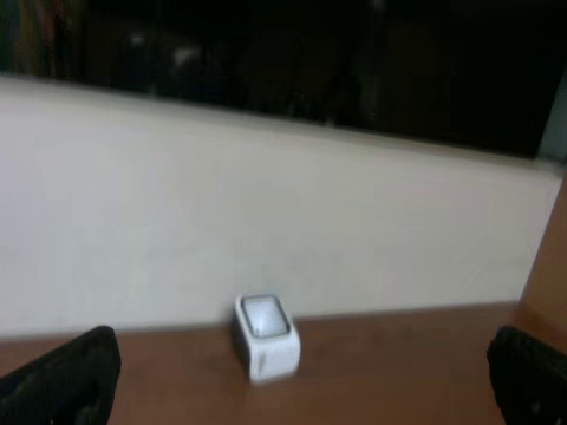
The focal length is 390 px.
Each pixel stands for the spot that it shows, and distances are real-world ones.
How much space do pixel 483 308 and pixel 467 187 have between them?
0.33 metres

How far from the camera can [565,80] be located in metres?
0.92

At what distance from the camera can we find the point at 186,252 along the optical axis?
651 millimetres

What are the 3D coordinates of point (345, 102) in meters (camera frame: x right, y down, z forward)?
(0.133, -0.236, 0.813)

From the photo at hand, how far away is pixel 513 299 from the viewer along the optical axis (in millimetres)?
987

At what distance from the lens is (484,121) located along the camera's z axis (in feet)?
3.12

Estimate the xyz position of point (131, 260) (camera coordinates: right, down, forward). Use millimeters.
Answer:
(-243, 77, 627)

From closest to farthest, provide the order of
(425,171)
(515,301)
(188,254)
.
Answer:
(188,254) → (425,171) → (515,301)

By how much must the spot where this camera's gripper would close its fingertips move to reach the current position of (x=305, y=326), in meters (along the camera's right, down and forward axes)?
(0.038, 0.181, 0.627)

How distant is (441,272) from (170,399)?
63.4 centimetres

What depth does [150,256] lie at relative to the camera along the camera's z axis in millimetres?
635

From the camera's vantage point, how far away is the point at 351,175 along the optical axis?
0.70 metres

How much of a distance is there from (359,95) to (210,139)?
0.38 metres

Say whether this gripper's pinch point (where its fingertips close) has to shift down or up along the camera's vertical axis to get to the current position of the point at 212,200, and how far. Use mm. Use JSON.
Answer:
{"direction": "up", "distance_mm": 54}

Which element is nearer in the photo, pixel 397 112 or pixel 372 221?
pixel 372 221

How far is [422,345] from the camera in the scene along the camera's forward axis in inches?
29.04

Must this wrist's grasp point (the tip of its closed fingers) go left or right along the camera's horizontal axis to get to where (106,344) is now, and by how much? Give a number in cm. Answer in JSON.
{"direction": "left", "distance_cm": 4.5}

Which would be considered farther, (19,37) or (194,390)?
(19,37)

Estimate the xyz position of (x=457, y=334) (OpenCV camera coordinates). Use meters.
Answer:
(0.370, 0.259, 0.793)

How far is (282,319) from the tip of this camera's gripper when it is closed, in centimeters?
54.4

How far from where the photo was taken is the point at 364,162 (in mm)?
694

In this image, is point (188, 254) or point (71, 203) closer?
point (71, 203)

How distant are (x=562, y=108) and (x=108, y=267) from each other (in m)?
1.09

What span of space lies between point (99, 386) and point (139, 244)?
56.6 centimetres

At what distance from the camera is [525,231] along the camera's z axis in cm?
90.9

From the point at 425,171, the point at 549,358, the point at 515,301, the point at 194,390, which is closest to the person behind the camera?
the point at 549,358

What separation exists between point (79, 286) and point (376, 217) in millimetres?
533
